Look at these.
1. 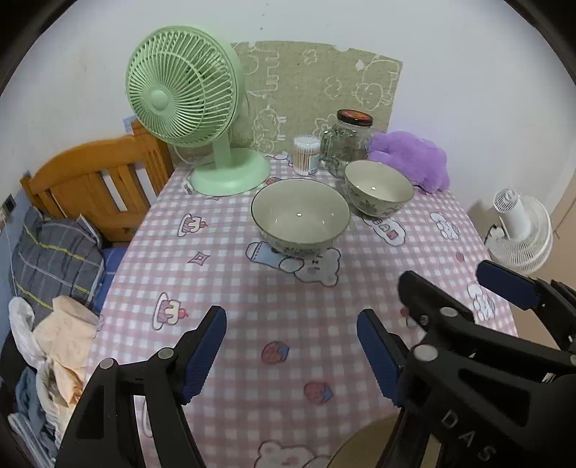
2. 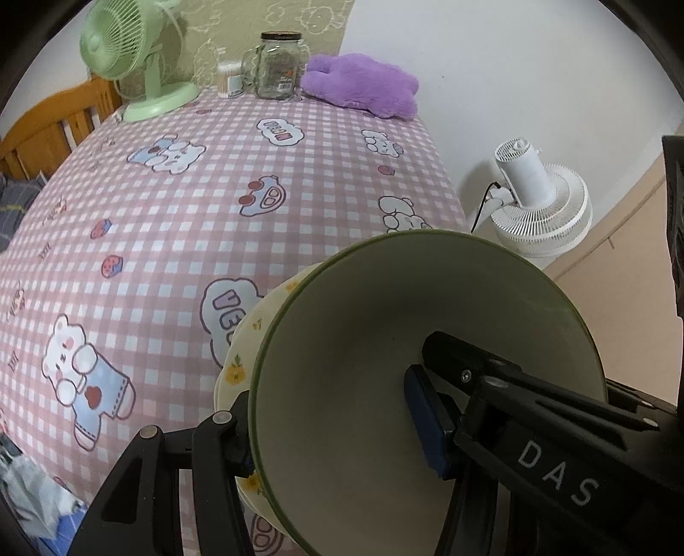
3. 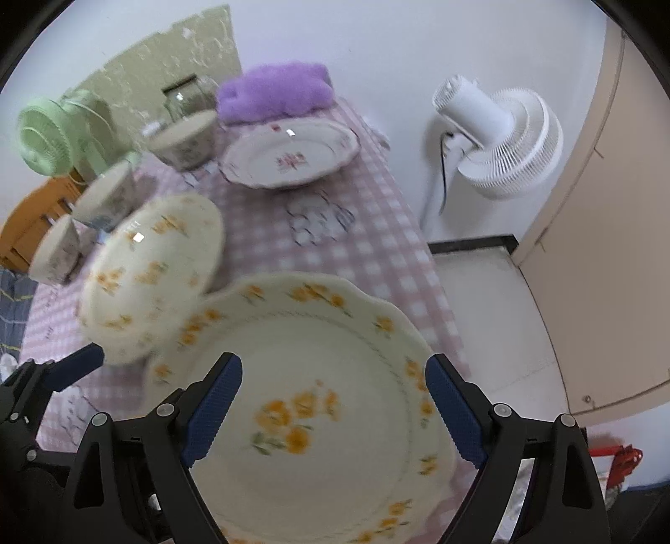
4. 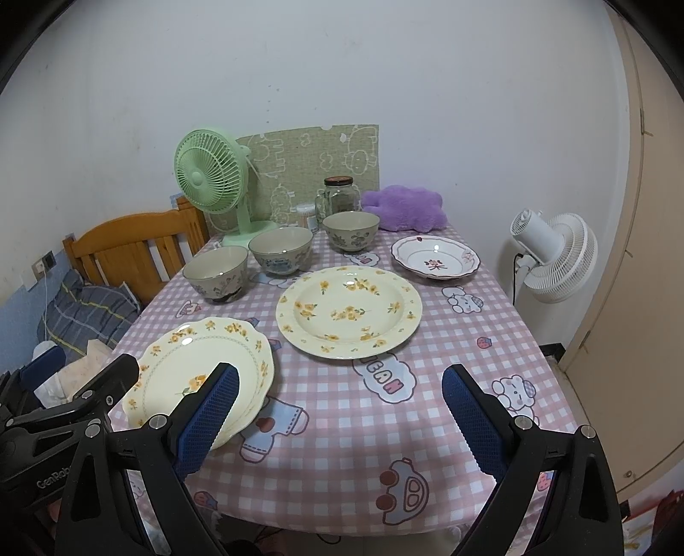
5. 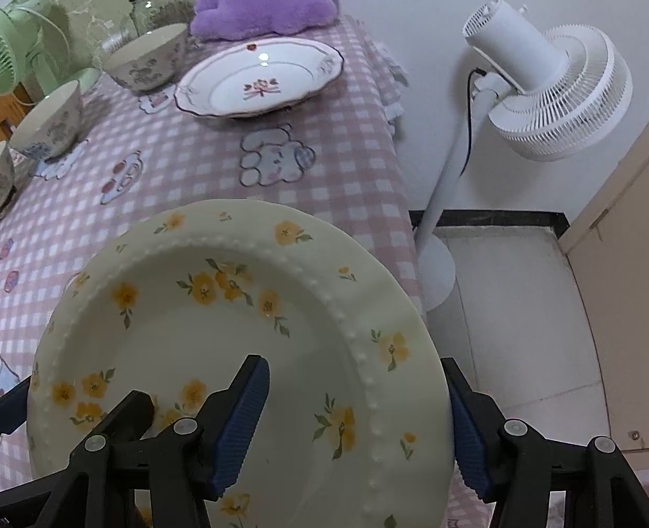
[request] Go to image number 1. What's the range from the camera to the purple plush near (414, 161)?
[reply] Roughly 39.6 cm.
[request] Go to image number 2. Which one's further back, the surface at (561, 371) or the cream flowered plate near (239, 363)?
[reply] the cream flowered plate near (239, 363)
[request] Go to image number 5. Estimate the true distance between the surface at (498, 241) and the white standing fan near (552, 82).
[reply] 77.5 cm or so.
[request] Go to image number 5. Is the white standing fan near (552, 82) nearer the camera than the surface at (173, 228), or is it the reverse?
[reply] It looks like the surface at (173, 228) is nearer.
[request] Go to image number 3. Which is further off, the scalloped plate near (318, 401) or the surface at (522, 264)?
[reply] I'd go with the surface at (522, 264).
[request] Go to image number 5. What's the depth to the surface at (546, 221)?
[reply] 100.3 cm.
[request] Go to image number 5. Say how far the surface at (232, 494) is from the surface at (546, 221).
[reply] About 127.3 cm, straight-line.
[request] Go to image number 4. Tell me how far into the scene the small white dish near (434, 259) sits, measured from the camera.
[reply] Roughly 50.9 cm from the viewpoint.
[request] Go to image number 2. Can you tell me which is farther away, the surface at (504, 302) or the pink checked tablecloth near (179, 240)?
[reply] the pink checked tablecloth near (179, 240)
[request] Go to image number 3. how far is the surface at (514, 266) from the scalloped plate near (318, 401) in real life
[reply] Approximately 125.2 cm.
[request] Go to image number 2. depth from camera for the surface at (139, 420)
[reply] Its depth is about 13.1 cm.
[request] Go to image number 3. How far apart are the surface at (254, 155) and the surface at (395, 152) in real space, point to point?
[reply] It's about 44.1 cm.
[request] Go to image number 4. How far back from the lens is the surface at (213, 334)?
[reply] 34.0 cm.
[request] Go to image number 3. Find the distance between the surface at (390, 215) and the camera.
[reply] That's 24.8 cm.
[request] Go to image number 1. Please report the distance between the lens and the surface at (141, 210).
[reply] The camera is 60.2 cm from the surface at (141, 210).
